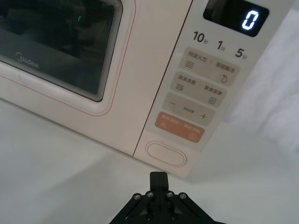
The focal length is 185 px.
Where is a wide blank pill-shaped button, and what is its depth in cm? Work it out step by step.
Position in the image: (166, 153)
Opposite edges: (146, 145), (185, 163)
Size in pixels = √((185 - 146)² + (163 - 145)²) = 43 px
Physical size ≈ 5.8 cm
Depth = focal length · physical size / size in pixels = 185 · 5.8 / 43 = 25.0 cm
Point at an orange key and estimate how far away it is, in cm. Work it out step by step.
Position in the image: (180, 128)
Opposite edges: (157, 118), (201, 136)
Size in pixels = √((201 - 157)² + (136 - 118)²) = 48 px
Physical size ≈ 5.9 cm
Depth = focal length · physical size / size in pixels = 185 · 5.9 / 48 = 22.7 cm
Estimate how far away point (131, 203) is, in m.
0.132
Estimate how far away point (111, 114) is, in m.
0.244
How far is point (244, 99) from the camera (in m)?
0.554
